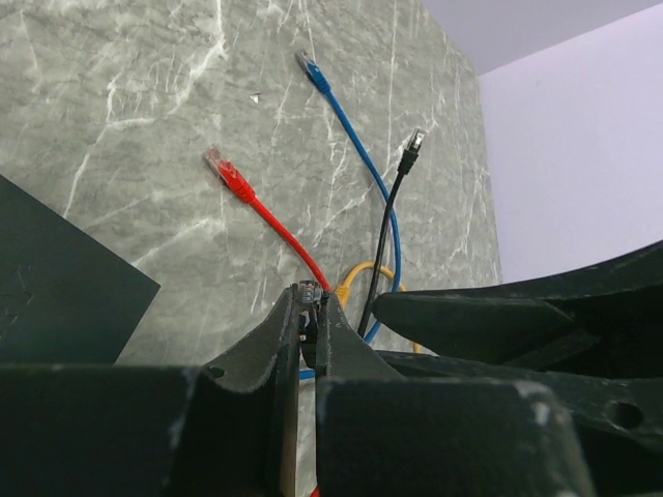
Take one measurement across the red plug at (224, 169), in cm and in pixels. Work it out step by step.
Actual span ≈ 4.4 cm
Endpoints: (208, 151), (252, 200)
Span in the image = √((252 - 208)² + (200 - 151)²) = 66 px
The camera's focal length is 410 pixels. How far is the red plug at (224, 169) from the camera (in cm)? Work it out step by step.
Distance from the camera = focal length · actual span / span in the image = 410 · 4.4 / 66 = 27.3 cm
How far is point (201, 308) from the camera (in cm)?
25.2
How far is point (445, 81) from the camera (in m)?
0.663
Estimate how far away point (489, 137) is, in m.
0.822
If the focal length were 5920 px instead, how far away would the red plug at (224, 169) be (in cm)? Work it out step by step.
Distance from the camera = focal length · actual span / span in the image = 5920 · 4.4 / 66 = 394.7 cm
